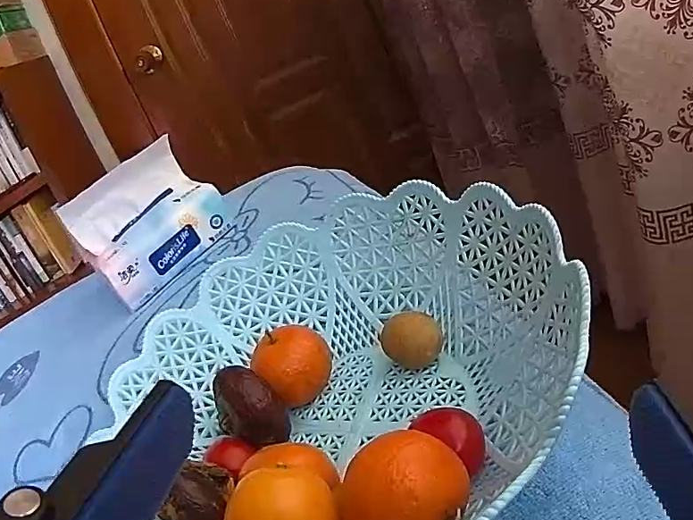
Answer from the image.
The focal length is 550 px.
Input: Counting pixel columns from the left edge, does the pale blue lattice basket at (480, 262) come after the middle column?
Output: yes
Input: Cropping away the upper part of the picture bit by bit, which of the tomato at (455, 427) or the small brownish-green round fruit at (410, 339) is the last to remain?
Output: the tomato
